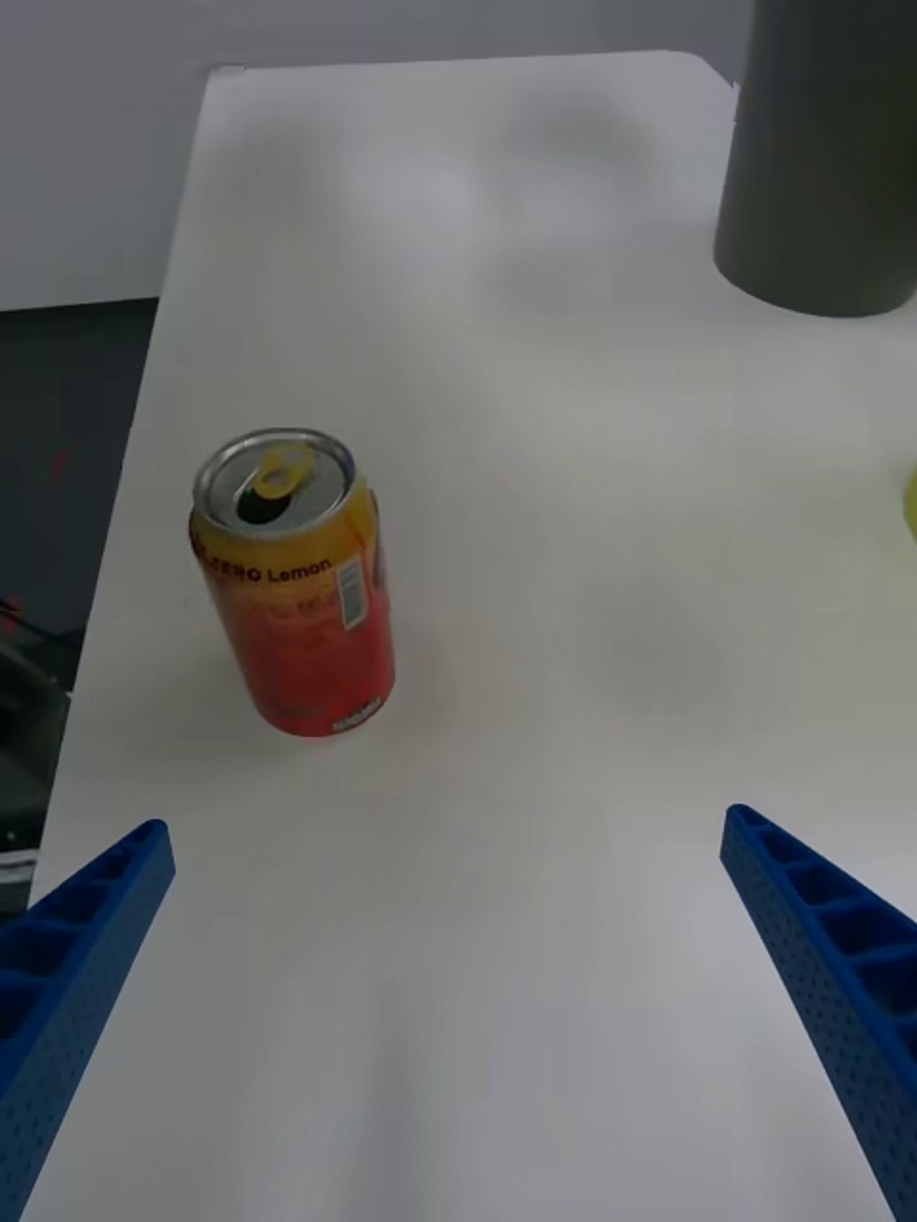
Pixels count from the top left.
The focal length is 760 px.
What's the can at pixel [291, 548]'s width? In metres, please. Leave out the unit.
0.063
